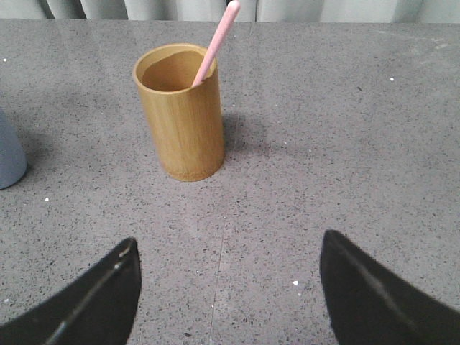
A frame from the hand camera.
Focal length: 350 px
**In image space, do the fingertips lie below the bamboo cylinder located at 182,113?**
Yes.

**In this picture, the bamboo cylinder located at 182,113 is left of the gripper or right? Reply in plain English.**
With the gripper as reference, the bamboo cylinder located at 182,113 sits to the left.

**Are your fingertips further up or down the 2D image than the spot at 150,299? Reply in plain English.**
In the 2D image, the fingertips appear further up.

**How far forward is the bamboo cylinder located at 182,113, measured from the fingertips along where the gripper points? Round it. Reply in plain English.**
The forward distance from the fingertips along the gripper's axis to the bamboo cylinder located at 182,113 is 22 centimeters.

